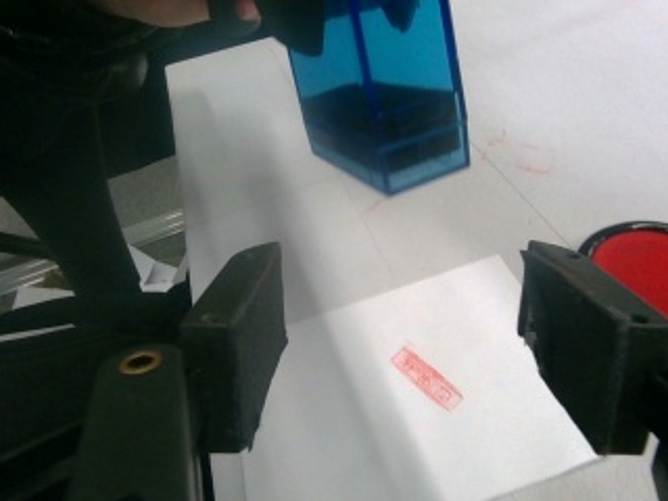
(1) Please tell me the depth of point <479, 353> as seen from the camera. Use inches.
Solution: ~8.0in
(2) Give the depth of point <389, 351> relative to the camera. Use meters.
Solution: ~0.212m
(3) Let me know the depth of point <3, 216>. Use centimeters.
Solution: ~143.0cm
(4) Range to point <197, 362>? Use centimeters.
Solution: ~7.0cm
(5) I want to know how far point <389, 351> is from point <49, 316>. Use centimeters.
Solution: ~26.1cm
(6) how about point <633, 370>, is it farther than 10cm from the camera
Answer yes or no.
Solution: No
